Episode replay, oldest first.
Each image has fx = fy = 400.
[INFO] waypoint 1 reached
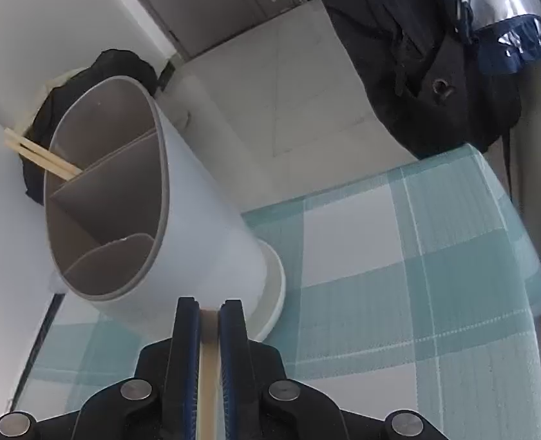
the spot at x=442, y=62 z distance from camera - 12.4 in
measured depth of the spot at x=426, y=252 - 9.6 in
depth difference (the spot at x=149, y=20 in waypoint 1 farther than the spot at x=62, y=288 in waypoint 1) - 42.2 in
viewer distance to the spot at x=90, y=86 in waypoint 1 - 41.6 in
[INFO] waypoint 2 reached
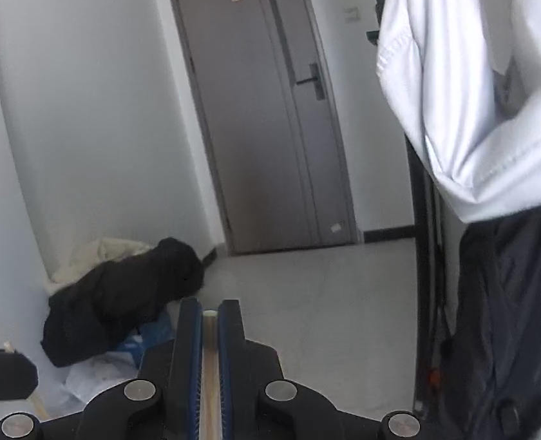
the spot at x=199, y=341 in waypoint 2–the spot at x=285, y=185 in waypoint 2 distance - 93.0 in
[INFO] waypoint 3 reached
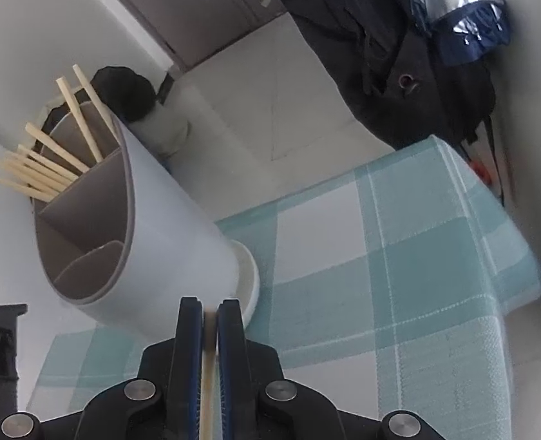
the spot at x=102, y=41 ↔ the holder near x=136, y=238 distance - 84.6 in
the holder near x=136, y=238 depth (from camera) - 8.3 in
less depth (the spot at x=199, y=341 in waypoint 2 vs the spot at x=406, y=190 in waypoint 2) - the spot at x=199, y=341 in waypoint 2
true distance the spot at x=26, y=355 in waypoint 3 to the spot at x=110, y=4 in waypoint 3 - 82.1 in
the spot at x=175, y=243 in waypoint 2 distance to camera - 54.0 in
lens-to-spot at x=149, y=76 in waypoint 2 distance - 79.2 in
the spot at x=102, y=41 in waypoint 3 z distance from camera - 75.2 in
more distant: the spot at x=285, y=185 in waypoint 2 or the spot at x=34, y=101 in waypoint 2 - the spot at x=285, y=185 in waypoint 2
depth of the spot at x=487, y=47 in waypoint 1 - 10.6 in
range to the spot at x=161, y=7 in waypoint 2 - 86.2 in
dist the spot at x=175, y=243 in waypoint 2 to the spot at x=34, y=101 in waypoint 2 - 29.1 in
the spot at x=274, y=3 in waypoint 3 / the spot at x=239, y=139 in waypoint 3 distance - 49.7 in
